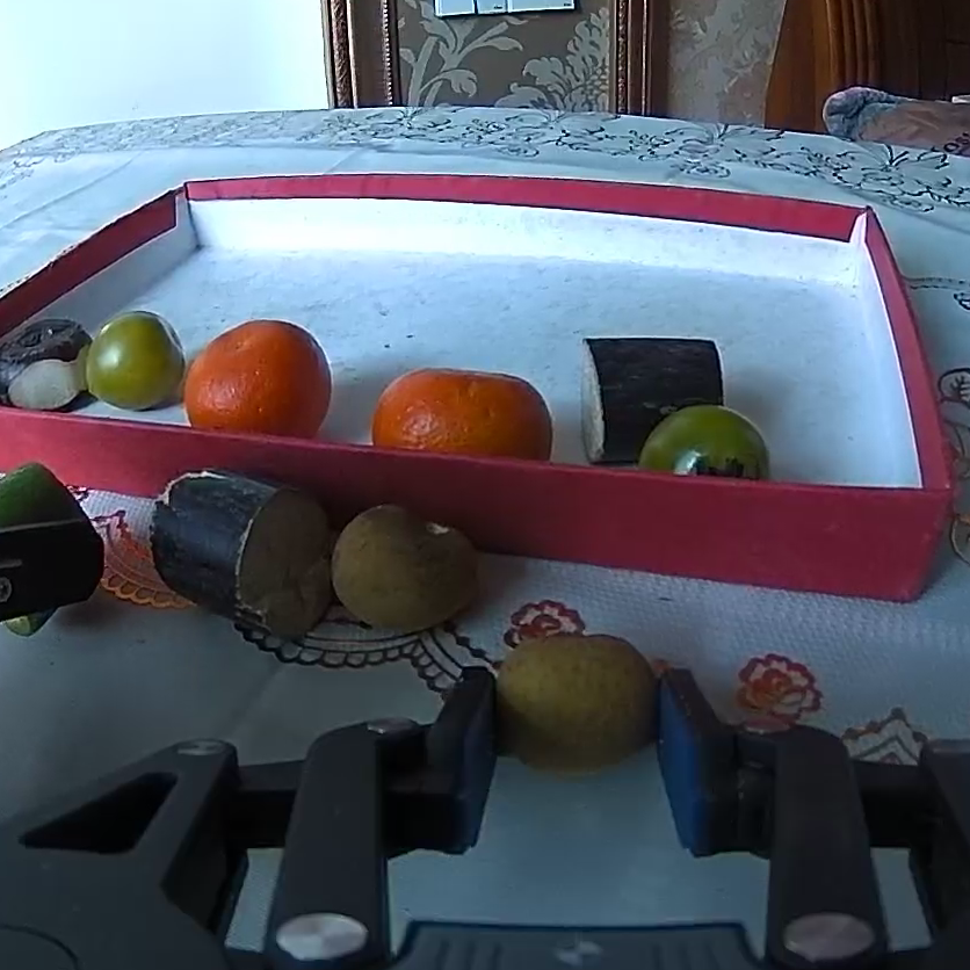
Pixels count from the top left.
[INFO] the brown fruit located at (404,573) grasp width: 1.2in
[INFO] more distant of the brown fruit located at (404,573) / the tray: the tray
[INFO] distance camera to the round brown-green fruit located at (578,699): 5.3in
